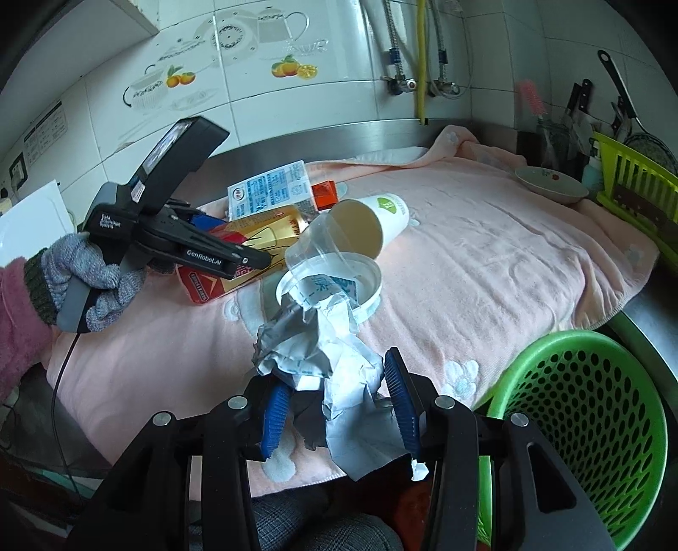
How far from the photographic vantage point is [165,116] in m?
0.36

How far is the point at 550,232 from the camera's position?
271mm

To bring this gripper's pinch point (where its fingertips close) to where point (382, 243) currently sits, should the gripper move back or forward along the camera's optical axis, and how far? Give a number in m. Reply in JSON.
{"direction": "forward", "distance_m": 0.105}

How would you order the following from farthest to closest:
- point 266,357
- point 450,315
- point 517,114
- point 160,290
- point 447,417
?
point 517,114 > point 160,290 > point 450,315 > point 266,357 > point 447,417

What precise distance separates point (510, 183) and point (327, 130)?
0.40 m

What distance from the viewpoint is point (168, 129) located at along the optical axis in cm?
38.1

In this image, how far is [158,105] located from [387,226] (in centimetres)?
53.5

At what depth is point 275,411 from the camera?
81 millimetres

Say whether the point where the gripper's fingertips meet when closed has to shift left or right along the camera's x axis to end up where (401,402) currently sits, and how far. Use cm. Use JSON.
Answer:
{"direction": "right", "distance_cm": 2.1}

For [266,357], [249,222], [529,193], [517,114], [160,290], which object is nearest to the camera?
[266,357]

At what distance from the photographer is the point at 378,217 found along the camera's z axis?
22.5cm

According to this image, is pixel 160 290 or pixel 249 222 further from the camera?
pixel 160 290

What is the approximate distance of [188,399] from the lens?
167 mm

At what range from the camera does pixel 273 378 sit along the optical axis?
0.09m

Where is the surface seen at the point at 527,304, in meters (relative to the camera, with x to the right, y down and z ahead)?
(0.175, 0.015, 0.194)

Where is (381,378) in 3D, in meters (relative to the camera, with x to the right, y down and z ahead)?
(0.018, 0.038, 0.106)

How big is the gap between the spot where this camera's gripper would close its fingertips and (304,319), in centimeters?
3.9

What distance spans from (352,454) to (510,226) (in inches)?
13.59

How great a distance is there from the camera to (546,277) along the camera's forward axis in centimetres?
21.3

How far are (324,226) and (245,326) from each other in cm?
12.5

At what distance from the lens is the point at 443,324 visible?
19.6cm

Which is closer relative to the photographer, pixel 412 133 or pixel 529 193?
pixel 529 193

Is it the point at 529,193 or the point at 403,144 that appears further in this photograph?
the point at 403,144

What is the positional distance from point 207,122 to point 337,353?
0.17m

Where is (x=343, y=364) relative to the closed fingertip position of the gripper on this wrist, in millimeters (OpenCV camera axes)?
(1, -7, -33)

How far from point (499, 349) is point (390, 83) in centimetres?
60.8

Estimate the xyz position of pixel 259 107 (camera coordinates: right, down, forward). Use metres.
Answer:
(-0.165, -0.377, 0.431)
